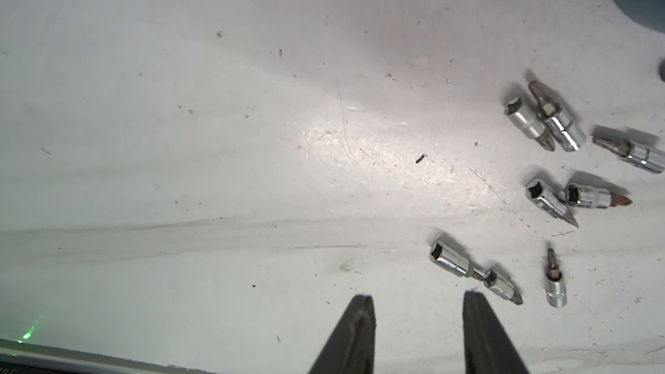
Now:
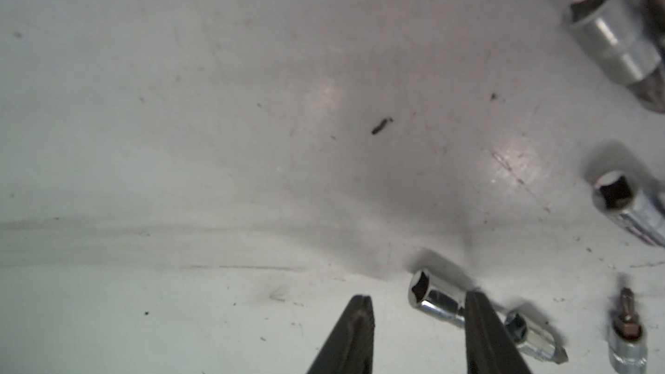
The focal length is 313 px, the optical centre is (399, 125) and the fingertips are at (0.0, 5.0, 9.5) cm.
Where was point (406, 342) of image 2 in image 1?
[422, 298]
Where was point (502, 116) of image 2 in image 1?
[480, 153]
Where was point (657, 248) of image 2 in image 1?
[562, 222]
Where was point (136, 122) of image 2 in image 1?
[292, 158]
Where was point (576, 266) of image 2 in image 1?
[522, 237]
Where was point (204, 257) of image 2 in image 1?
[306, 241]
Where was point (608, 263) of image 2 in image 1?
[539, 234]
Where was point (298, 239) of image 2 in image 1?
[366, 225]
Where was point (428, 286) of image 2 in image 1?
[441, 251]
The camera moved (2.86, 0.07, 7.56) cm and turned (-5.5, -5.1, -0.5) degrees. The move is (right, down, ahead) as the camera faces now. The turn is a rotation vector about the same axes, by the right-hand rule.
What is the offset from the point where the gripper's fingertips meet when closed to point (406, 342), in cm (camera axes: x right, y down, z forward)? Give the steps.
Match in image 1: (422, 298)
Lens distortion: small
Without the rotation = (422, 298) rotated by (5.5, 5.1, 0.5) degrees = (447, 262)
Shift in y = 262 - 342 = -80 px
Pixels from centre = 262 - 125 = 137 px
Depth = (focal length · move down - pixels from centre · move ahead) / shift = (313 · 0.07 - 137 · 7.56) / (-80) = (21.91 - 1035.72) / (-80) = -1013.81 / (-80) = 12.7 cm
Right of the camera ≈ 0.3 cm
Down from the camera ≈ 8.2 cm
From the fingertips = (right, down, depth) - fingertips = (0.3, 8.2, 12.7) - (0.0, 5.0, 9.5) = (0.3, 3.2, 3.2) cm
Between the fingers? no
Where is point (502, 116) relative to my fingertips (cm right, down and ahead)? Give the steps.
Match in image 1: (480, 153)
Lens distortion: small
Without the rotation = (480, 153) rotated by (5.5, 5.1, 0.5) degrees = (510, 124)
Shift in x = 510 - 502 = 8 px, too small to triangulate
Depth by eye ≈ 7.5 cm
Right of the camera = (x - centre x) · depth / focal length = (502 - 399) · 7.5 / 313 = 2.5 cm
Down from the camera = (y - centre y) · depth / focal length = (116 - 125) · 7.5 / 313 = -0.2 cm
From the fingertips = (right, down, depth) - fingertips = (2.5, -0.2, 7.5) - (0.0, 5.0, 9.5) = (2.5, -5.2, -2.0) cm
Between the fingers? no
